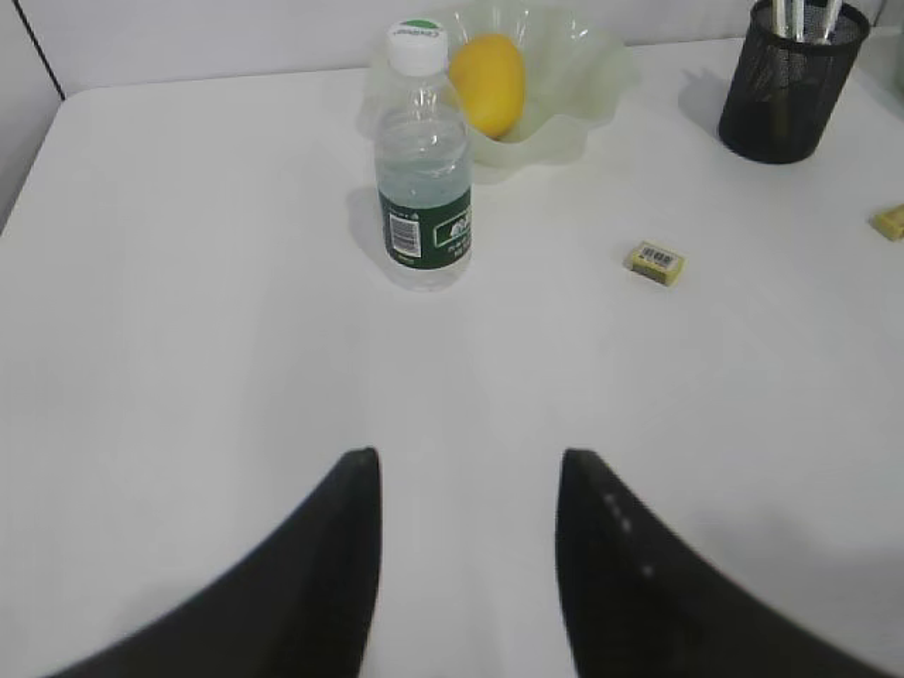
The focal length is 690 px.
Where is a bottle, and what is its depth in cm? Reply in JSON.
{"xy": [421, 149], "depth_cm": 39.5}
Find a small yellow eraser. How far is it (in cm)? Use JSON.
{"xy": [654, 262], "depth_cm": 47.5}
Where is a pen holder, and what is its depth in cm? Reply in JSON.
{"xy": [788, 81], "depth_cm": 50.5}
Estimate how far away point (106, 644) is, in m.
0.33
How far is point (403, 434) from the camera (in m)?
0.40
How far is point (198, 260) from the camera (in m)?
0.50
